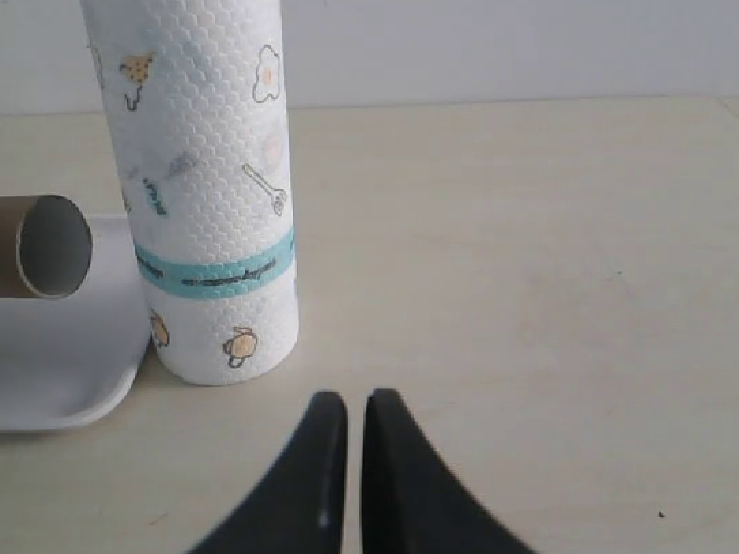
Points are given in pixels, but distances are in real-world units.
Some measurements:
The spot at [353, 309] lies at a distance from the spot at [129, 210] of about 6.0 inches.
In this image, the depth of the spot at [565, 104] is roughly 27.0 inches.
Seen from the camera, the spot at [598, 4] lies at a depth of 24.6 inches.
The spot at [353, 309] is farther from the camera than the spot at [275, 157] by 4.3 inches.
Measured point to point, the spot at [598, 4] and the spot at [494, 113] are 5.2 inches apart.
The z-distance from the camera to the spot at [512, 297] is 17.0 inches.
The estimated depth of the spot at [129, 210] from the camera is 12.8 inches.
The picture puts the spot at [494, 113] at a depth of 26.4 inches.
